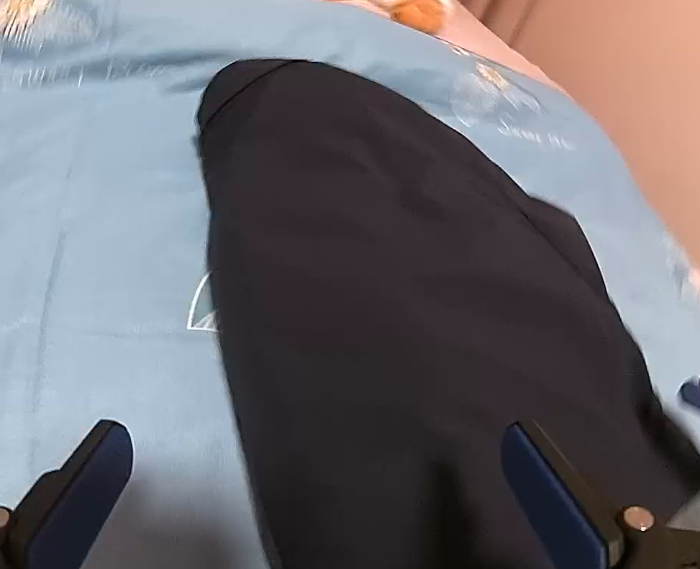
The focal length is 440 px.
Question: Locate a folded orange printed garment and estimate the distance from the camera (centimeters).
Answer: Not in view.

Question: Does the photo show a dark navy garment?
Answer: Yes.

